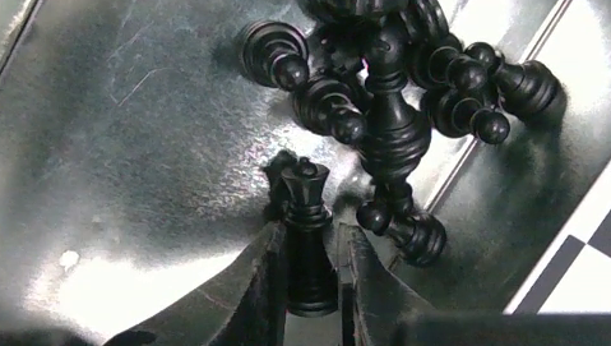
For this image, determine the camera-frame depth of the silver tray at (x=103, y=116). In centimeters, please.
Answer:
Looking through the camera, the silver tray at (x=103, y=116) is about 13.1cm away.
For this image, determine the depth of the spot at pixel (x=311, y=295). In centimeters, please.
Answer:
Looking through the camera, the spot at pixel (x=311, y=295) is about 14.4cm away.
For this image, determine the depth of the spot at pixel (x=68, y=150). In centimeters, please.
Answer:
Looking through the camera, the spot at pixel (x=68, y=150) is about 13.2cm away.
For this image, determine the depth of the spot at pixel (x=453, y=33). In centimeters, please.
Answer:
Looking through the camera, the spot at pixel (x=453, y=33) is about 13.8cm away.
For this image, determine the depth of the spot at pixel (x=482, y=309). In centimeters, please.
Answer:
Looking through the camera, the spot at pixel (x=482, y=309) is about 12.6cm away.
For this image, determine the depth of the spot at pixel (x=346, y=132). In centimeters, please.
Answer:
Looking through the camera, the spot at pixel (x=346, y=132) is about 12.7cm away.
